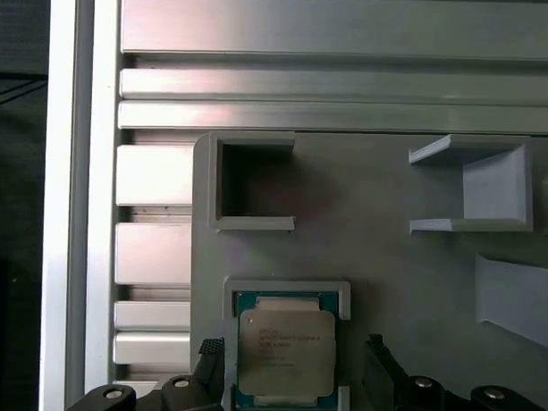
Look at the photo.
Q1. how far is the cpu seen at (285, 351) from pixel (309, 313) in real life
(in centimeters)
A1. 2.0 centimeters

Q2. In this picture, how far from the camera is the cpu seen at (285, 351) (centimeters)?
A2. 15.6 centimeters

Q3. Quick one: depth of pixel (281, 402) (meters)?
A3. 0.159 meters

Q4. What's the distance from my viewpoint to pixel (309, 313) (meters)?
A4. 0.158 meters

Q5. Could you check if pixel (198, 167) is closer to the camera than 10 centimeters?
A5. nope

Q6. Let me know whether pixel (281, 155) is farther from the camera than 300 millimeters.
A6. nope

